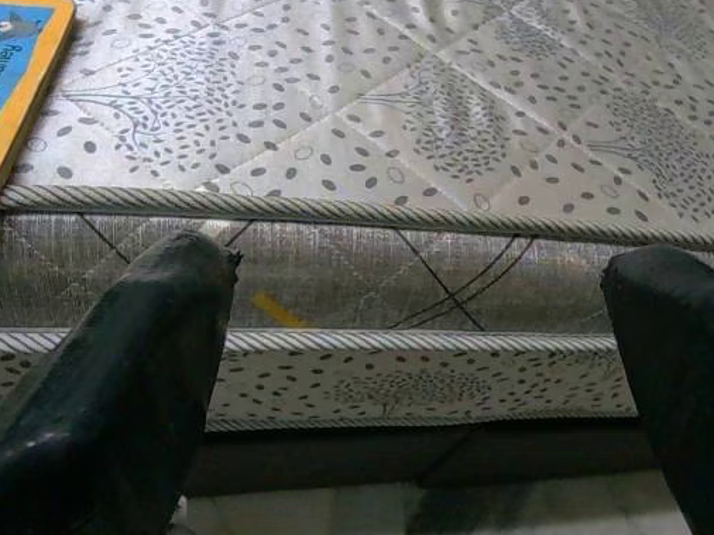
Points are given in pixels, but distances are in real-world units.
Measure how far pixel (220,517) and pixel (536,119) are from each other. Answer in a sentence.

I get 46.0 cm.

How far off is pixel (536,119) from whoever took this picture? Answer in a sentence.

That's 34.4 cm.

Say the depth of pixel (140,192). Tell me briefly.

Close to 25.4 cm.

